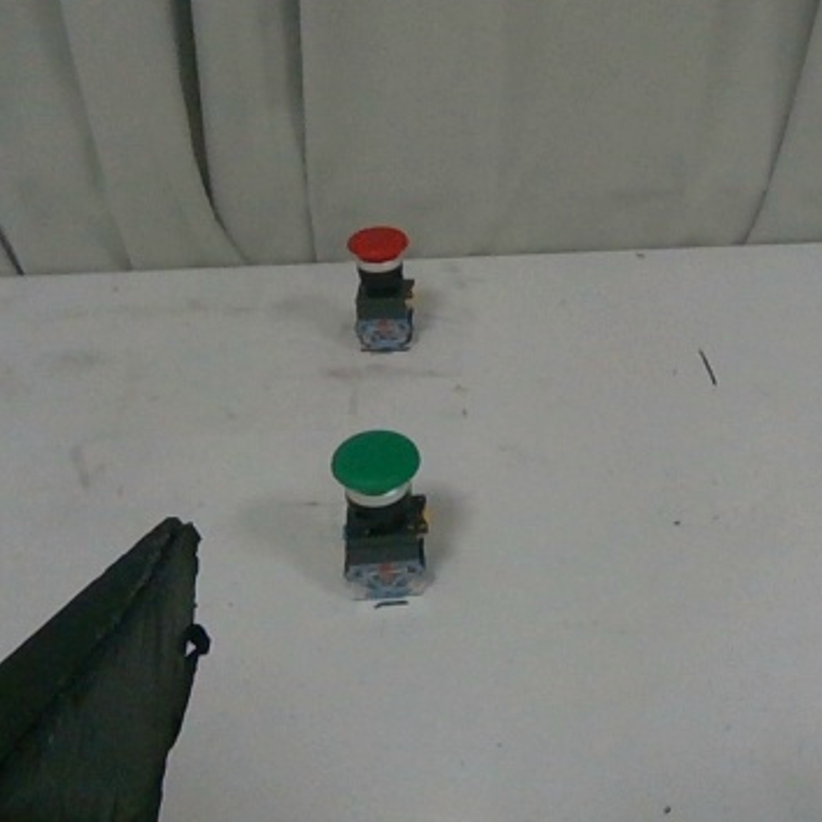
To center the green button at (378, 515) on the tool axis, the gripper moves 5 cm left and 20 cm down.
